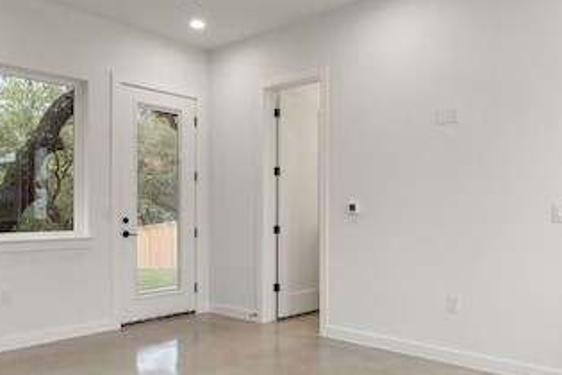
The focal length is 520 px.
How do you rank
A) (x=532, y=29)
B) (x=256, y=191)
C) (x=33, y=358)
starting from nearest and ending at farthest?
(x=532, y=29) → (x=33, y=358) → (x=256, y=191)

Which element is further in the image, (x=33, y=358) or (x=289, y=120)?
(x=289, y=120)

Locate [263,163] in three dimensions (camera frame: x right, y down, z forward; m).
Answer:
(-0.17, -0.24, 5.44)

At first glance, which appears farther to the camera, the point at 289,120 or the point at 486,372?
the point at 289,120

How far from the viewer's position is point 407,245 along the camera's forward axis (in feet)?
13.6

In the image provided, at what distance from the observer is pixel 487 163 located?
145 inches

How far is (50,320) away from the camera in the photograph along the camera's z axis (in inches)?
187

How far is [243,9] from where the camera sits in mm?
4880

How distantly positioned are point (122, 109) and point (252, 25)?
155 centimetres

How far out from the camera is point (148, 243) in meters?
5.51

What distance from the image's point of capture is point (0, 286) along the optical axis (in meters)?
4.47

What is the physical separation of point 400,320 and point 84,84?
366 centimetres

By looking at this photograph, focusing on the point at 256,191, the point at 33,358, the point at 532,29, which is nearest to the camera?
the point at 532,29

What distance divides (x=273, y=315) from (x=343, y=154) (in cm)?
194

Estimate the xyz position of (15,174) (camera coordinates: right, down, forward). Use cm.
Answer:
(-234, -10, 478)

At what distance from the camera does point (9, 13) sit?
4.63m

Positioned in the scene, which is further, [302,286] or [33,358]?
[302,286]

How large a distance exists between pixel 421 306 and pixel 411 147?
50.7 inches

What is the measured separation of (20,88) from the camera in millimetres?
4843

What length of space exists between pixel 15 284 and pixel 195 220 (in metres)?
1.93

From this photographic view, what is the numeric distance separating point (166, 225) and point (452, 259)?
3142 mm

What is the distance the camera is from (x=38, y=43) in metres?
4.79

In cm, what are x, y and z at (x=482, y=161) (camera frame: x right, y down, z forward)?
(149, -18, 372)
